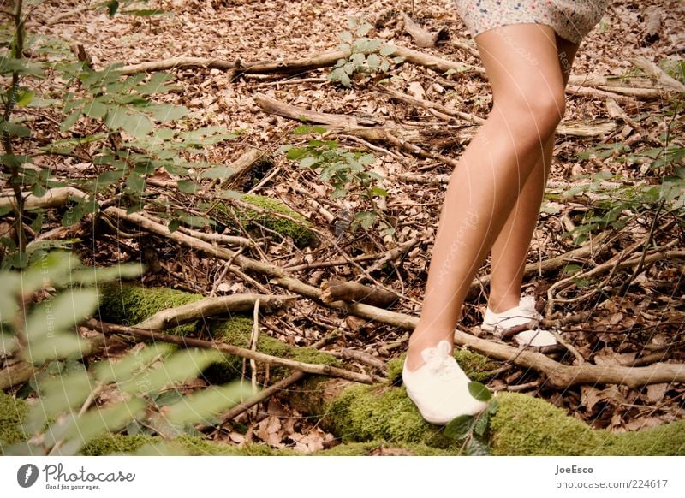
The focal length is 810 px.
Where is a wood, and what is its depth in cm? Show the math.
Pixel: (230, 349)
Edges: (84, 323), (374, 380)
Size in the image = √((374 - 84)² + (380 - 323)²) = 296 px
Physical size ≈ 53.2 cm
Distance = focal length × physical size / size in the image = 810 × 53.2 / 296 = 145.6 cm
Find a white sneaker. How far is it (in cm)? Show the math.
Pixel: (440, 387)
Edges: (421, 352), (458, 416)
Size in the image = √((458 - 421)² + (416 - 352)²) = 74 px
Physical size ≈ 11.3 cm
Distance = focal length × physical size / size in the image = 810 × 11.3 / 74 = 123.7 cm
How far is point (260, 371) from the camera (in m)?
1.461
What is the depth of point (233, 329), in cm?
154.1
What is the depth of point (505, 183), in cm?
119.2
